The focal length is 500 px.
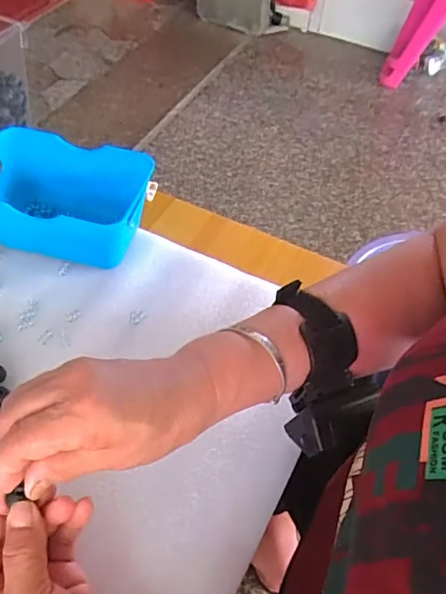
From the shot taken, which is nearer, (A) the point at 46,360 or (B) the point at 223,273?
(A) the point at 46,360

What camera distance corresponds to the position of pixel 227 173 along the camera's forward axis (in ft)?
4.685

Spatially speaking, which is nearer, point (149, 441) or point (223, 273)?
point (149, 441)

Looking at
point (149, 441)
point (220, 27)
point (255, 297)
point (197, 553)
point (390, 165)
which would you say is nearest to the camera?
point (149, 441)

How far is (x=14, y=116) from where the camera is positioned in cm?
51.8

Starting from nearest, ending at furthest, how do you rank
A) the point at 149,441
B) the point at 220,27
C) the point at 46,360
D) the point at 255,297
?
the point at 149,441 → the point at 46,360 → the point at 255,297 → the point at 220,27

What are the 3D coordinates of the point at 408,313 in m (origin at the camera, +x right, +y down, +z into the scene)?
(0.122, 0.013, 0.336)

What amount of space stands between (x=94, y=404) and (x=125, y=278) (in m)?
0.235

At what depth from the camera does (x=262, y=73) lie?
1.781 meters

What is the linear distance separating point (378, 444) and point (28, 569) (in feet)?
0.629

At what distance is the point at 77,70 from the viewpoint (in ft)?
5.709

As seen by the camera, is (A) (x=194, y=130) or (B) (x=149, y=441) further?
(A) (x=194, y=130)

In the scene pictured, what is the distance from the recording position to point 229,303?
0.461 meters

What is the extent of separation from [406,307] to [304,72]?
165.7 cm

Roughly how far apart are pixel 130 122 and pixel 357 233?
0.748 metres

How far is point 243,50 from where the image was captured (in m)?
1.877

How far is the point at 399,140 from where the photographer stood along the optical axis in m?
1.580

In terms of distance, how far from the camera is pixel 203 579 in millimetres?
310

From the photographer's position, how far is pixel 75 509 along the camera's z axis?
27.5 cm

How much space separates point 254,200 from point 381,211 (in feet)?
1.101

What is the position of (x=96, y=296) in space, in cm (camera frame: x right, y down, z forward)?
(-11.5, 0.3, 45.2)

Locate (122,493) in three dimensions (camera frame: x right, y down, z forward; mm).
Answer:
(-70, 139, 331)

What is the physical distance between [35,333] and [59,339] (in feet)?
0.070
